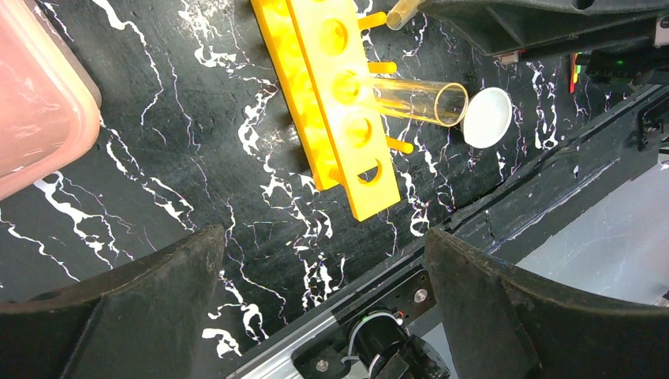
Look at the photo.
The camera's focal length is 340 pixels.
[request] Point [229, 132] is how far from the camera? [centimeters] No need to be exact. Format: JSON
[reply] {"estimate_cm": 29}
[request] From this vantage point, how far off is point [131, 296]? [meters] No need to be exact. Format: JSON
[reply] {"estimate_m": 0.08}
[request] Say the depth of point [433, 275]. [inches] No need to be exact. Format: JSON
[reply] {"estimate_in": 5}
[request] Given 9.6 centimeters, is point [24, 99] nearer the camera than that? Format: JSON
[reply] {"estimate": false}
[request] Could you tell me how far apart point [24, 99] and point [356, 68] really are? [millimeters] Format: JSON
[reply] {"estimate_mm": 172}
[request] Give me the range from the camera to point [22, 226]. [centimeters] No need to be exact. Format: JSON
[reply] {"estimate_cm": 26}
